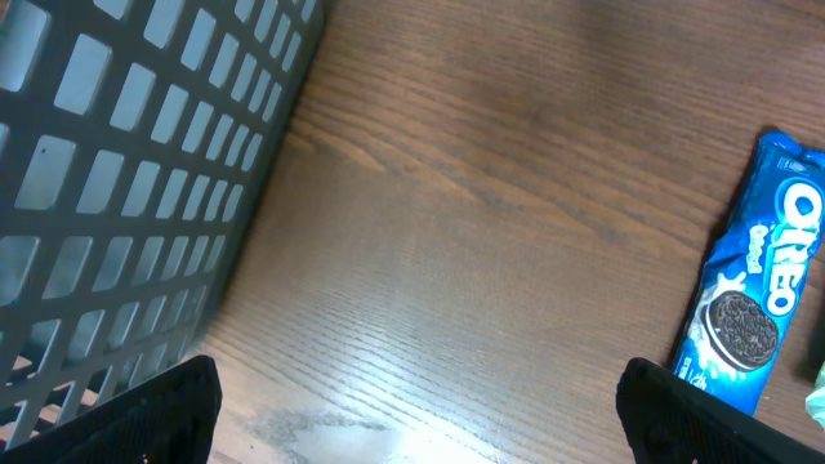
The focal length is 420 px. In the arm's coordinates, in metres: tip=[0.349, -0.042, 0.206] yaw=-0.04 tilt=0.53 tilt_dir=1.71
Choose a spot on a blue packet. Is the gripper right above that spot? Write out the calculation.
Blue packet: pixel (754, 272)
Spot straight below the gripper: (443, 296)
Error right in the image ≈ 0.196 m
Error up in the image ≈ 0.020 m
Image right, in the arm's axes = (cos(yaw), sin(yaw)) = (cos(-0.04), sin(-0.04)) = (0.999, -0.040)
Image up, in the arm's axes = (-sin(yaw), cos(yaw)) = (0.040, 0.999)
Move = error right * image right + error up * image up = 0.196 * (0.999, -0.040) + 0.020 * (0.040, 0.999) = (0.197, 0.012) m
New position = tip + move = (0.349, -0.042) + (0.197, 0.012) = (0.546, -0.030) m
Length of the move = sqrt(0.197^2 + 0.012^2) = 0.197 m
Lined up (within 0.02 m)? 0.197 >= 0.02, so no
